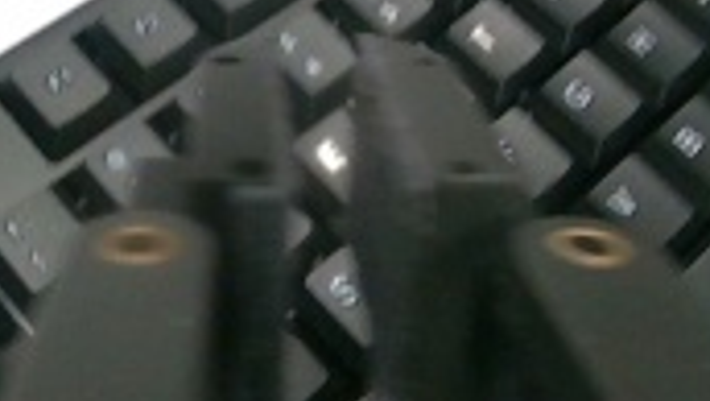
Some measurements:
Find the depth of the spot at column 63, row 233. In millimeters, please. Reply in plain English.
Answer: In this image, the depth of the spot at column 63, row 233 is roughly 135mm.
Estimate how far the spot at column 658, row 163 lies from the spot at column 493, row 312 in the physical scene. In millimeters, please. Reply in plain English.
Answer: Between the spot at column 493, row 312 and the spot at column 658, row 163, the distance is 85mm.
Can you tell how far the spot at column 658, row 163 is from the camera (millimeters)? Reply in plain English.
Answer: The camera is separated from the spot at column 658, row 163 by 161mm.
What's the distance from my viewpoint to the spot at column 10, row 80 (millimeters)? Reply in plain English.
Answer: The range from the camera to the spot at column 10, row 80 is 146mm.
